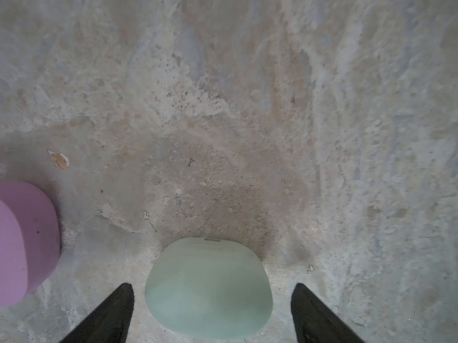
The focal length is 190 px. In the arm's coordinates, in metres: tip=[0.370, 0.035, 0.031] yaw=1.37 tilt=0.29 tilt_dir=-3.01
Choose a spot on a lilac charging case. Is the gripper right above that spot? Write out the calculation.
Lilac charging case: pixel (0, 217)
Going straight down, the gripper lands at: (211, 291)
Gap right in the image ≈ -0.097 m
Gap up in the image ≈ 0.035 m
Image right, in the arm's axes = (cos(yaw), sin(yaw)) = (cos(1.37), sin(1.37)) = (0.199, 0.980)
Image up, in the arm's axes = (-sin(yaw), cos(yaw)) = (-0.980, 0.199)
Move = gap right × image right + gap up × image up = -0.097 × (0.199, 0.980) + 0.035 × (-0.980, 0.199) = (-0.054, -0.088) m
Target = tip + move = (0.370, 0.035) + (-0.054, -0.088) = (0.316, -0.053) m
Length of the move = √((-0.054)² + (-0.088)²) = 0.103 m
Lined up (within 0.02 m)? 0.103 ≥ 0.02, so no
